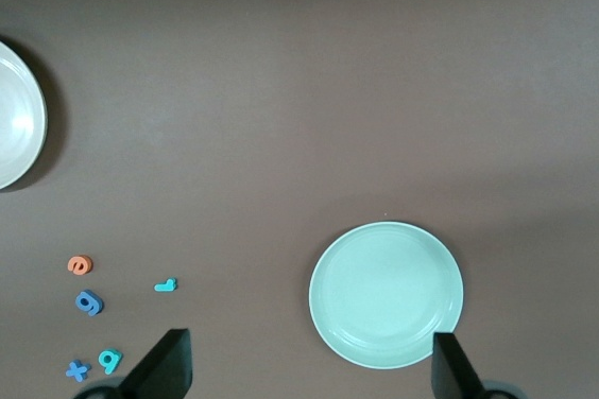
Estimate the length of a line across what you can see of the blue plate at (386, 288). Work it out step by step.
Physical size ≈ 19.9 cm
Edges: (333, 350), (436, 238)
Size in the image = √((436 - 333)² + (350 - 238)²) = 152 px
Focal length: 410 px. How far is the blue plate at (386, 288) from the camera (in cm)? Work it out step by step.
Depth = focal length · physical size / size in the image = 410 · 19.9 / 152 = 53.7 cm
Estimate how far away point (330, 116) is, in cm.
51.5
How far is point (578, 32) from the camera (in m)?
0.503
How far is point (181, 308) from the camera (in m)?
0.551
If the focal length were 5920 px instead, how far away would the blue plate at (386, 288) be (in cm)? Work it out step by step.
Depth = focal length · physical size / size in the image = 5920 · 19.9 / 152 = 775.1 cm
